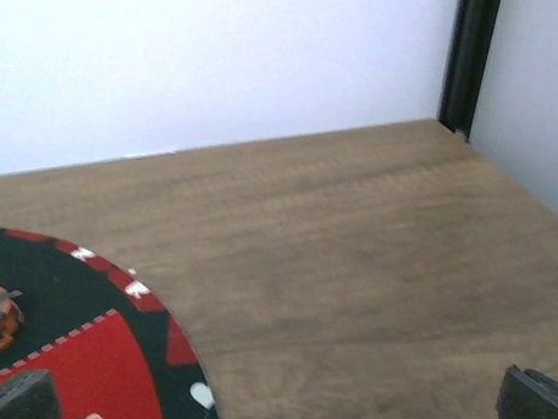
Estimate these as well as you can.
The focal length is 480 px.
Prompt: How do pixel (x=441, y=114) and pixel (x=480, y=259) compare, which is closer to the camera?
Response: pixel (x=480, y=259)

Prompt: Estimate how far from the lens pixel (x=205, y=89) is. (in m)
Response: 0.456

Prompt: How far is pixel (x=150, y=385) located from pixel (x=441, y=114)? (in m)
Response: 0.423

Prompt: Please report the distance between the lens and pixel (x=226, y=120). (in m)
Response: 0.479

